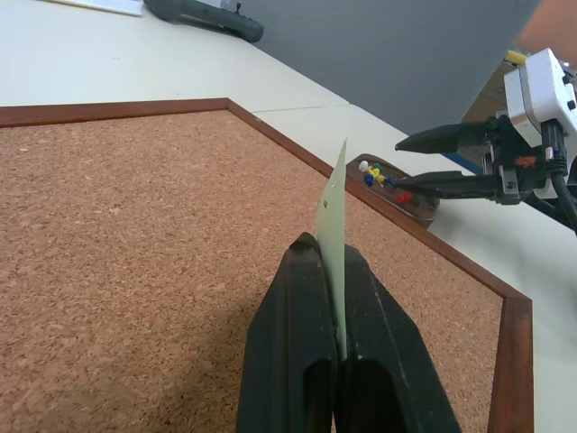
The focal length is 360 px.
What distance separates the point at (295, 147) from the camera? About 30.0 centimeters.
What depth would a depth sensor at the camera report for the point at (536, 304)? About 26.7 centimeters.
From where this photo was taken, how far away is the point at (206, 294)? About 14.3 centimeters.
